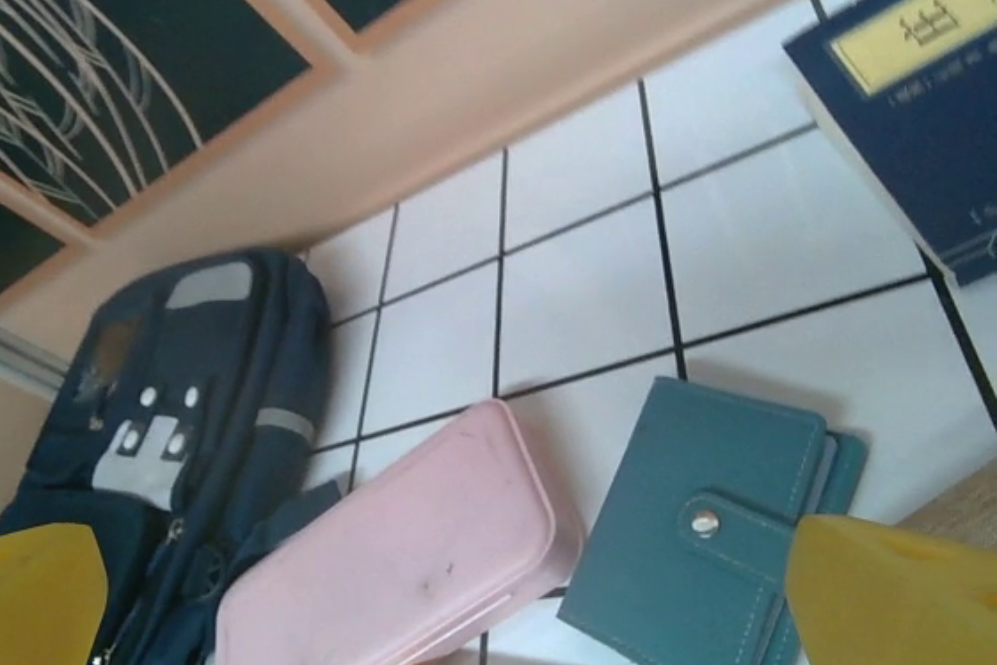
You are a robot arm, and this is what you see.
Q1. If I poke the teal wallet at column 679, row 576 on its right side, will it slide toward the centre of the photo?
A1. Yes.

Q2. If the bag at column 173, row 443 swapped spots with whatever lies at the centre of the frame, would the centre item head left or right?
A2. Left.

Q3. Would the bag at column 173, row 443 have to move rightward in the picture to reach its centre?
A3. Yes.

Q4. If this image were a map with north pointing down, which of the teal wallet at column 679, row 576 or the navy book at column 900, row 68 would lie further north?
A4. The teal wallet.

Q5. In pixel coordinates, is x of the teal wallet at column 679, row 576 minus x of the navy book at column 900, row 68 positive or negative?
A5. Negative.

